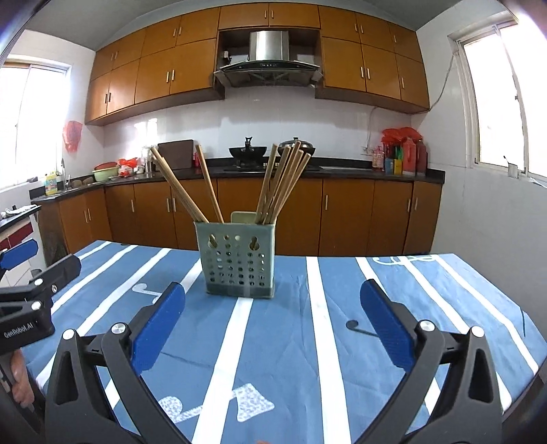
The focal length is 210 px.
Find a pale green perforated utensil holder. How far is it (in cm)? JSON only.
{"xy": [236, 252], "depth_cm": 34.0}
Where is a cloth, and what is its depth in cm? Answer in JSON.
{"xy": [242, 370], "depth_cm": 21.4}
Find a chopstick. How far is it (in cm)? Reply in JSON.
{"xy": [261, 205], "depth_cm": 30.5}
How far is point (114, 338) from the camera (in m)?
0.054
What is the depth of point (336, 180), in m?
1.455
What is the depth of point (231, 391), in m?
0.182
